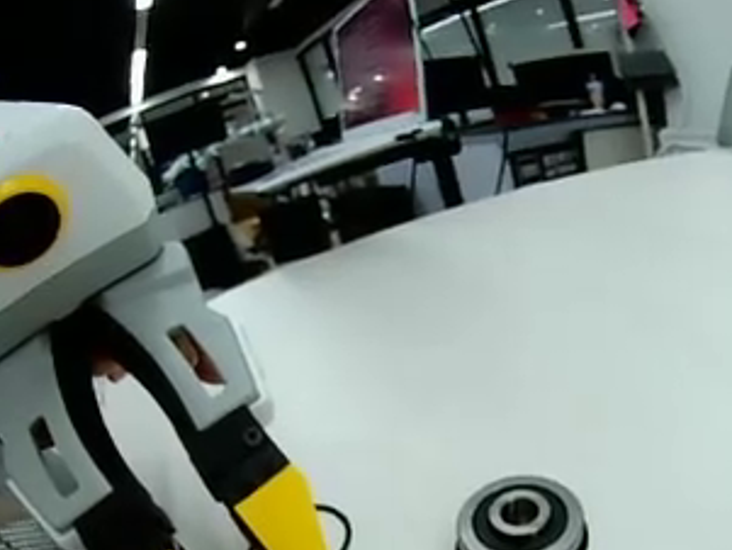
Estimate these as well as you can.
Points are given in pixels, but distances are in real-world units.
The distance of point (x=229, y=427) from point (x=635, y=271) is about 33.2 centimetres.
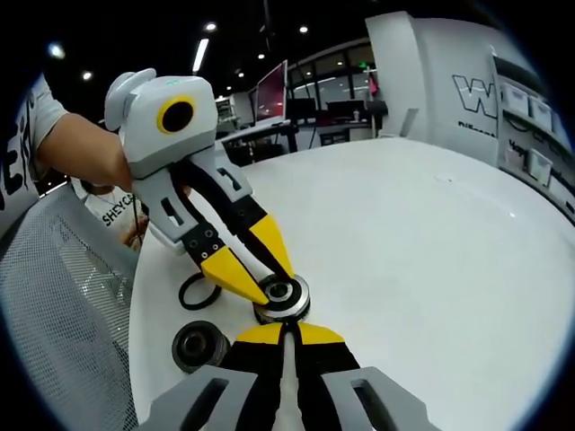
The distance of point (x=337, y=77) from point (x=405, y=274) is about 370.8 centimetres.
